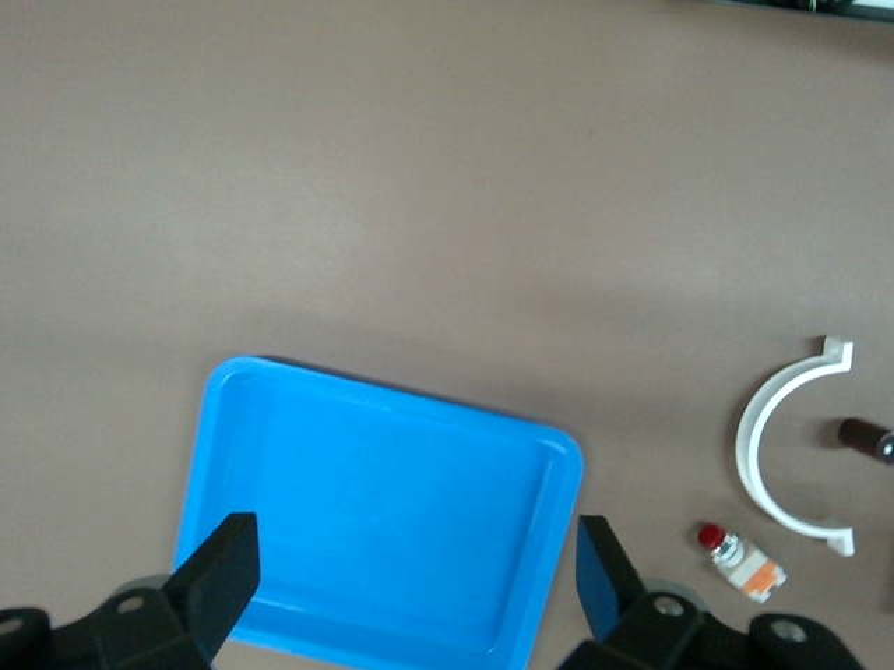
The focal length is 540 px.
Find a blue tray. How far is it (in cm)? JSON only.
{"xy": [414, 512], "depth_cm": 50.5}
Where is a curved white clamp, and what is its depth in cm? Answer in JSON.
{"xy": [836, 356], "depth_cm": 46.6}
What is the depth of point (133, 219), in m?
0.47
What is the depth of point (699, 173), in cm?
46.5
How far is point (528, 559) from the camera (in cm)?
50.0
